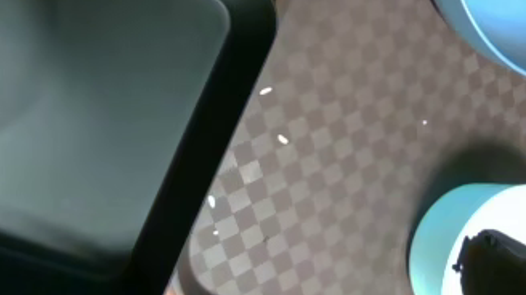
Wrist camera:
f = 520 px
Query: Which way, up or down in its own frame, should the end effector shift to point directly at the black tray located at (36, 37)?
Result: down
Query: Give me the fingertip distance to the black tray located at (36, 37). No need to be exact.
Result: roughly 8 in
